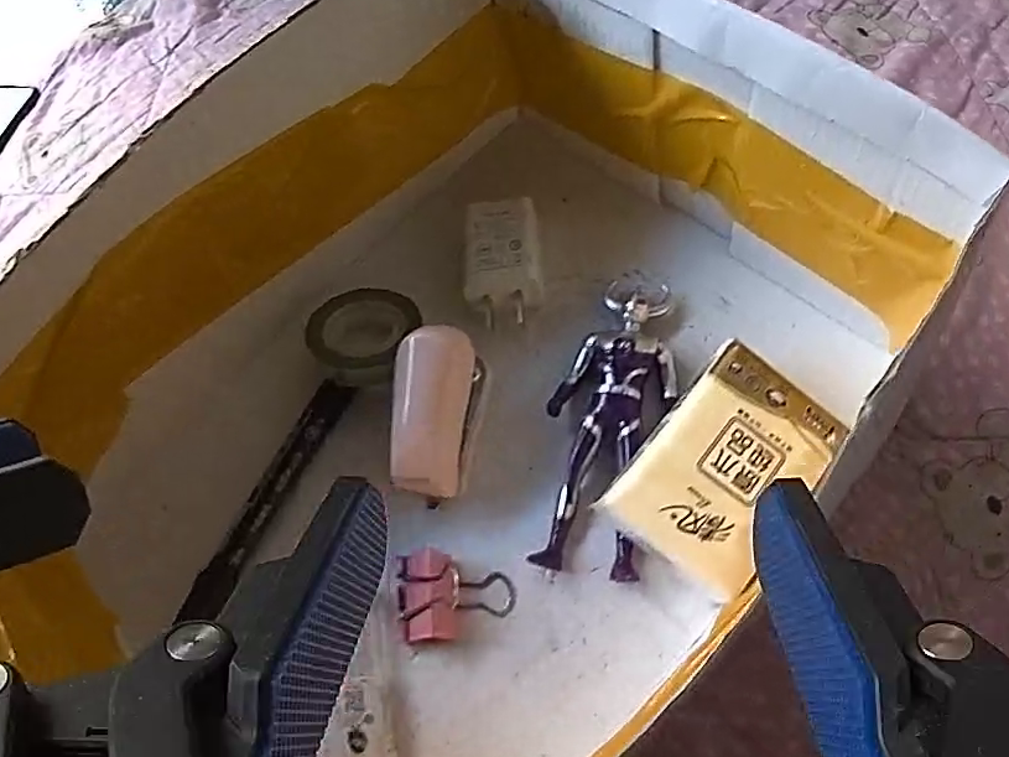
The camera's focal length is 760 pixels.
Q: Which side should I shove the yellow pack from, right or left, so it slides out of the frame across the closer side edge?
A: left
Q: After rotating the image 180 degrees, would the yellow pack be shown higher than the tape roll?
A: yes
Q: Rotate the picture 90 degrees clockwise. Does the pink binder clip end up above or below the yellow pack?
A: above
